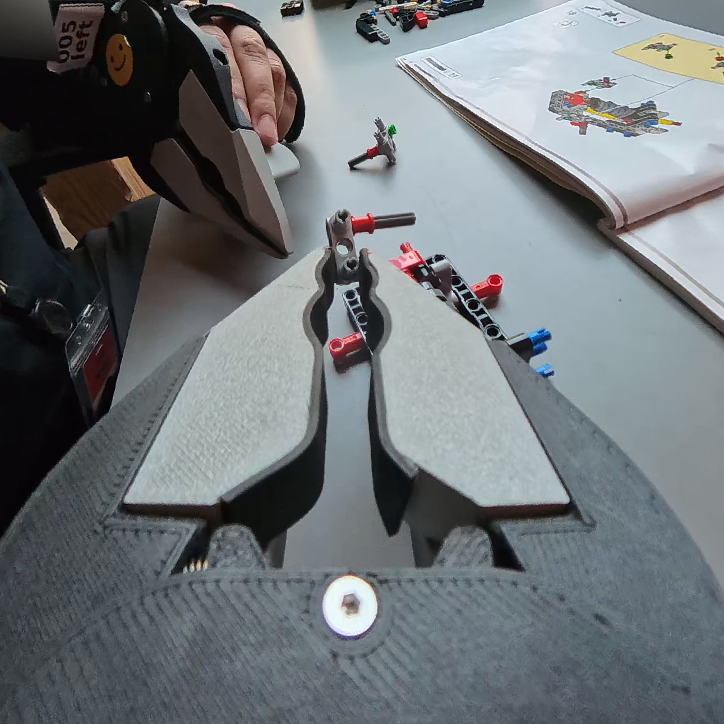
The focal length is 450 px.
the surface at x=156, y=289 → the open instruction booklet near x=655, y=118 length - 312 mm.
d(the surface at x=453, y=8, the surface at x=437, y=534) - 500 mm.
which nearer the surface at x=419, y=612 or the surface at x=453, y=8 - The surface at x=419, y=612.
